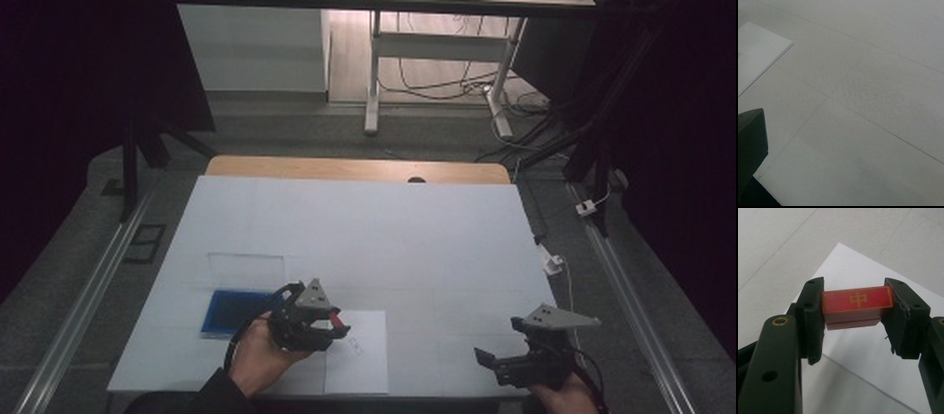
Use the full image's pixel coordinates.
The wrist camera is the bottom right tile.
width of the small red block at (857,306)? -> 3.5 cm.
Find the distance between the small red block at (857,306) and the camera. -> 9.1 cm.
